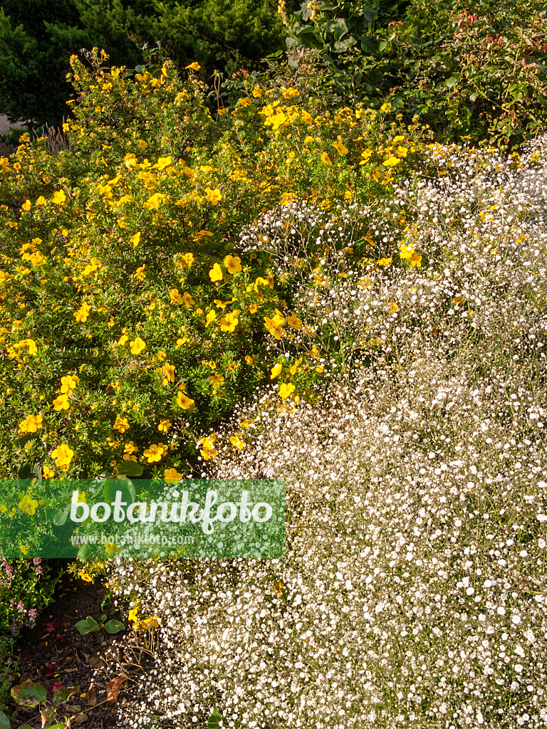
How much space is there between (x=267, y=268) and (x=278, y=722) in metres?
2.60

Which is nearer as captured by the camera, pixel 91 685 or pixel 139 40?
pixel 91 685

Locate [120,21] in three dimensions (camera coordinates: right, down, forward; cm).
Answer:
(-188, -421, 732)

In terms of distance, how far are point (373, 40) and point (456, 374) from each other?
401cm

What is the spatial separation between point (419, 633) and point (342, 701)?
42cm

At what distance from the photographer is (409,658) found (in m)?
2.30

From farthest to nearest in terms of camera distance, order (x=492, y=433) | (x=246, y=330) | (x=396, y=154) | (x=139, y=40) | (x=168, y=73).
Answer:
1. (x=139, y=40)
2. (x=168, y=73)
3. (x=396, y=154)
4. (x=246, y=330)
5. (x=492, y=433)

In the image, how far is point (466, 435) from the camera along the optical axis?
9.30ft

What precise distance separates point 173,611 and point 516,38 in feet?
17.0

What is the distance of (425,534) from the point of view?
8.06ft

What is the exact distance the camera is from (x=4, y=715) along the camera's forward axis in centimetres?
283

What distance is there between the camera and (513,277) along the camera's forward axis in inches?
140

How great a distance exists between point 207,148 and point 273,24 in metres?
3.07

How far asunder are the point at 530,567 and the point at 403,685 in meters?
0.70

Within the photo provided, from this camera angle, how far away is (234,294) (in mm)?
3480

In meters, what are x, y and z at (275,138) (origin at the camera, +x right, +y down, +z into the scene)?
(0.02, -1.73, 4.57)

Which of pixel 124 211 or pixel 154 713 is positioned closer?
pixel 154 713

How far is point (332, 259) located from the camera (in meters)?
4.14

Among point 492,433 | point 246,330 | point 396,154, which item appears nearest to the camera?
point 492,433

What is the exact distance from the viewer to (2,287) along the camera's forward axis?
13.3ft

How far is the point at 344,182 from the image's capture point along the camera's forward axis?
4.14 meters

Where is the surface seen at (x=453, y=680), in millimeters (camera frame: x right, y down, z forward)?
(690, 1214, 2291)

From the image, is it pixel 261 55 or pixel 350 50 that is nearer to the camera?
pixel 350 50
